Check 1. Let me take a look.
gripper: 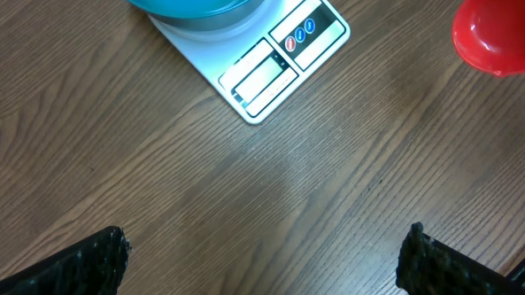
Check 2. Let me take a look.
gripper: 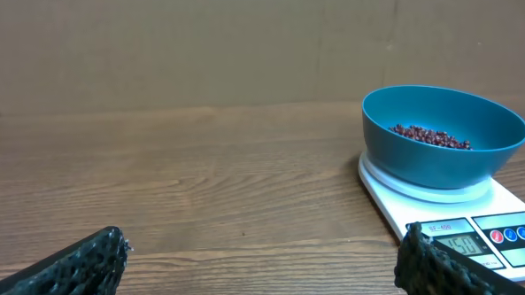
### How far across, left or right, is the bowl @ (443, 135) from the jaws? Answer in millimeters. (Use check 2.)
Right 234 millimeters.

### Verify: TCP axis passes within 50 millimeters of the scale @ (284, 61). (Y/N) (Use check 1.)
Y.

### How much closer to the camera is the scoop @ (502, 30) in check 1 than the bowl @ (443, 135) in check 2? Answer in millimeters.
186 millimeters.

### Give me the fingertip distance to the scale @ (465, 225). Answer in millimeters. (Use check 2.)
278 millimeters.

